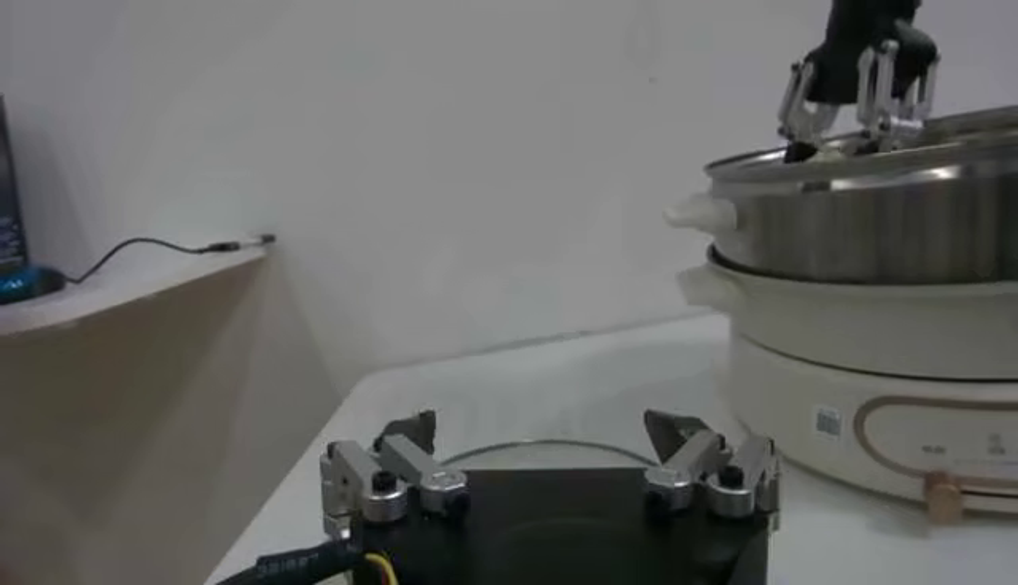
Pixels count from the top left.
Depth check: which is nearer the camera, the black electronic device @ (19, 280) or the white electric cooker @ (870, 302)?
white electric cooker
